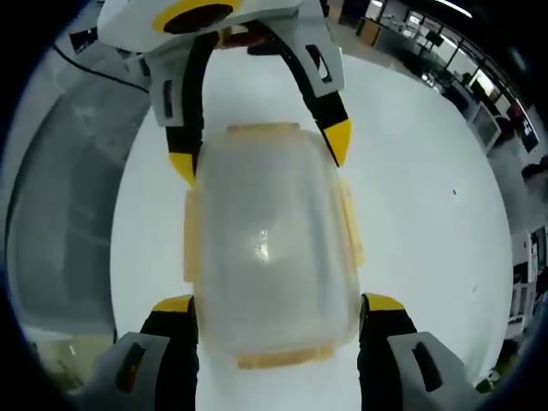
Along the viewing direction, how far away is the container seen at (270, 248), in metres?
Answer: About 0.125 metres.
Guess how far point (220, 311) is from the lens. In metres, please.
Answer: The depth is 0.105 metres.
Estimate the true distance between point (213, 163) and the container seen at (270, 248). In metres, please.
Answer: 0.084 metres or so.
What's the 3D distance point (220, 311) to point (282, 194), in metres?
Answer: Somewhere around 0.097 metres.
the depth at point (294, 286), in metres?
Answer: Looks like 0.115 metres.
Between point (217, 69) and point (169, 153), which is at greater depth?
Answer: point (217, 69)
